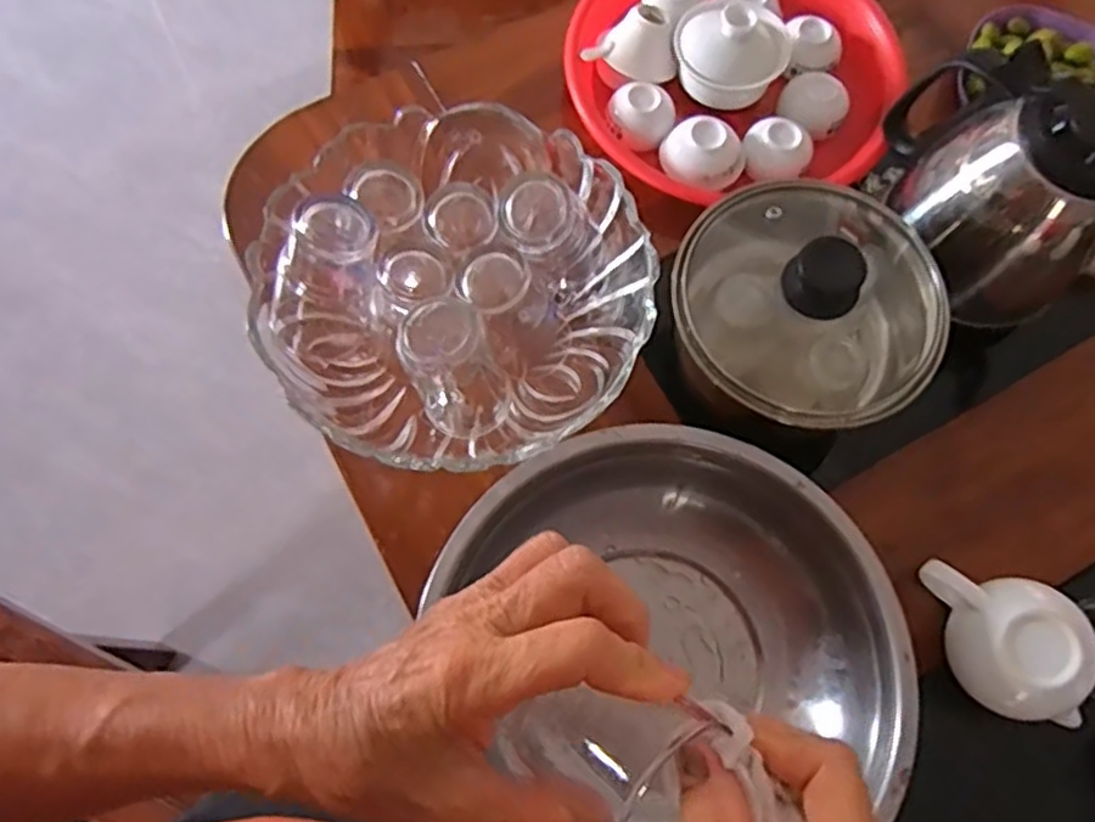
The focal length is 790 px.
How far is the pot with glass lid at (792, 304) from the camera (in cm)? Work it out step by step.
Opposite edges: (802, 179), (802, 465)
Physical size ≈ 18.1 cm
Size in pixels = 465 - 179 = 286 px
Distance = focal length * physical size / size in pixels = 790 * 18.1 / 286 = 50.0 cm
